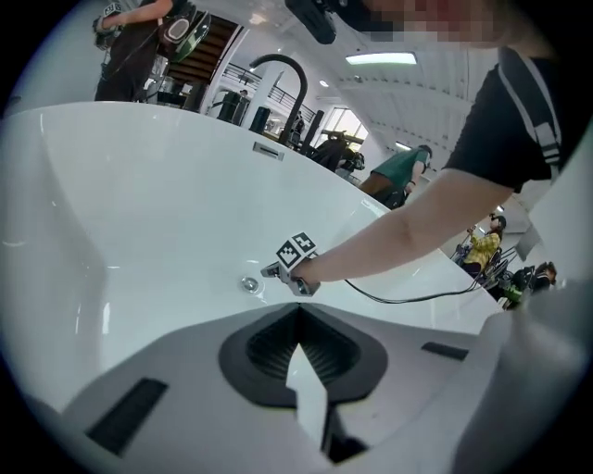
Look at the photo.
Input: Distance to the surface at (233,219) exceeds distance to the tub near (185,204) by how much, in inches?
Output: 4.6 inches.
Input: Distance to the surface at (246,234) exceeds distance to the surface at (285,273) by how much, in inches?
Output: 3.7 inches.
Input: Distance to the surface at (306,230) exceeds distance to the surface at (246,272) by how much, in inches?
Output: 6.3 inches.
Input: What distance is the stopper near (248,284) from the camera at, in inches?
Output: 21.5 inches.
Input: Let me know the depth of the surface at (223,202). Measure in inches.
Output: 16.0 inches.
Input: Using depth, how far is the tub near (185,204) from the stopper near (248,284), in inches?
Output: 15.0 inches.
